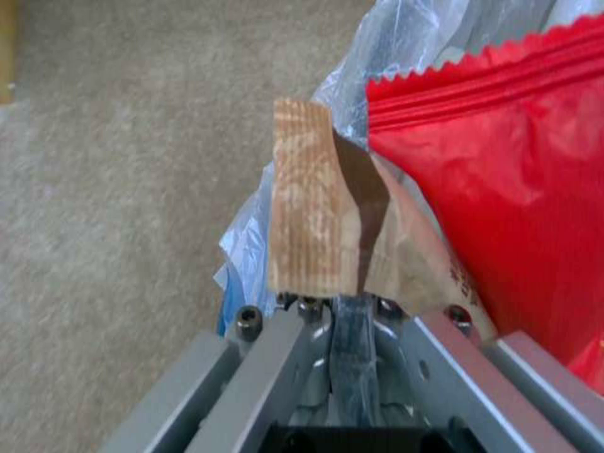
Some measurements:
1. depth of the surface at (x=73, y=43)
43.7 cm
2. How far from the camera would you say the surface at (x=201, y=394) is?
7.4 cm
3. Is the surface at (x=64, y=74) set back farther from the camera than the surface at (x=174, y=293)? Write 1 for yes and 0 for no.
1
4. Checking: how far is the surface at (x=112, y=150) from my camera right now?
39.7 cm
